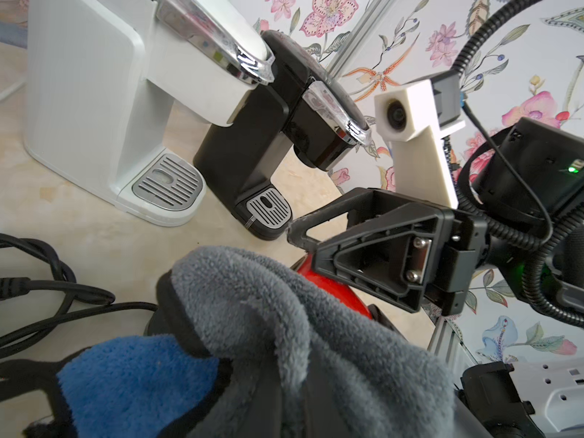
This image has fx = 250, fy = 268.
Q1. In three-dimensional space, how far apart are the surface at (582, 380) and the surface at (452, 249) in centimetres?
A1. approx 33.8cm

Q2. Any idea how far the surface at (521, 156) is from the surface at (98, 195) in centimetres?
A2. About 41.3cm apart.

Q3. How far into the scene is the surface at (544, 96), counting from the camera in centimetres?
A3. 51.6cm.

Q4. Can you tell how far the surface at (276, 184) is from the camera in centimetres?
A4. 55.4cm from the camera.

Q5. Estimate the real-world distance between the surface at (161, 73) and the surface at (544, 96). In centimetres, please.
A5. I get 73.1cm.

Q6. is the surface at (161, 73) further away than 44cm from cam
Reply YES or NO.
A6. NO.

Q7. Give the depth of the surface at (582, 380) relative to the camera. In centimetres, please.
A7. Roughly 29.9cm from the viewpoint.

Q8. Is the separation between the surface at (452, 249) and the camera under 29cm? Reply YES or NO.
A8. YES.

